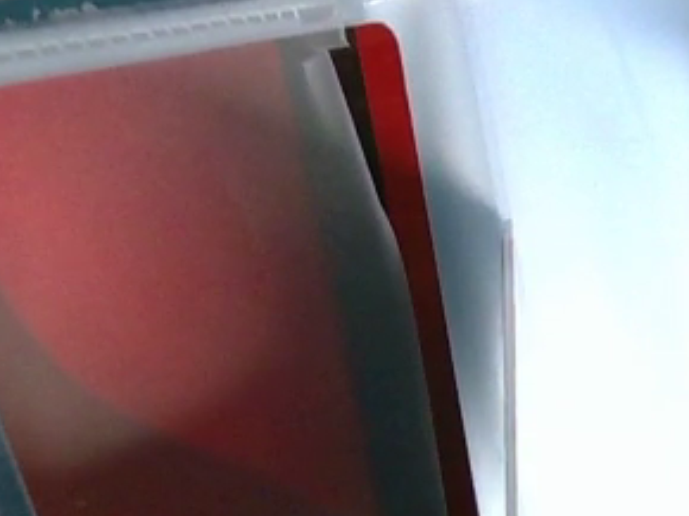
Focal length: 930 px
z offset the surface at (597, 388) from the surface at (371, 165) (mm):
32
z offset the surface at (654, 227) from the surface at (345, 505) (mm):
37
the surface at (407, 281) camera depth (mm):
110
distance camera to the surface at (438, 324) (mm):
114
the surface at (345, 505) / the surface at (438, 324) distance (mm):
24
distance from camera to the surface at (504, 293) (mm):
124
